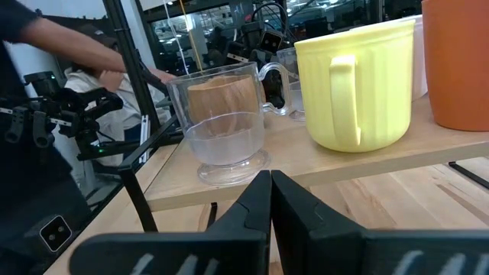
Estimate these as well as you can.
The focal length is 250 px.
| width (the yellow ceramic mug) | 8.1 cm |
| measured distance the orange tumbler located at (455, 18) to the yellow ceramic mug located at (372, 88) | 7.4 cm |
